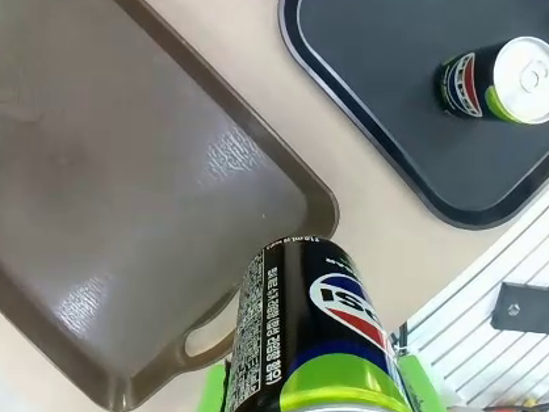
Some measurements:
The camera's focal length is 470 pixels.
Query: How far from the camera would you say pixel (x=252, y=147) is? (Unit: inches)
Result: 14.6 inches
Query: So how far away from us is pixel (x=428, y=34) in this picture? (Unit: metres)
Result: 0.352 metres
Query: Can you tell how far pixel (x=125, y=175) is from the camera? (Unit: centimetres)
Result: 37.7 centimetres
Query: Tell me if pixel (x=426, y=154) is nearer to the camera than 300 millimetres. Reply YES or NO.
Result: NO
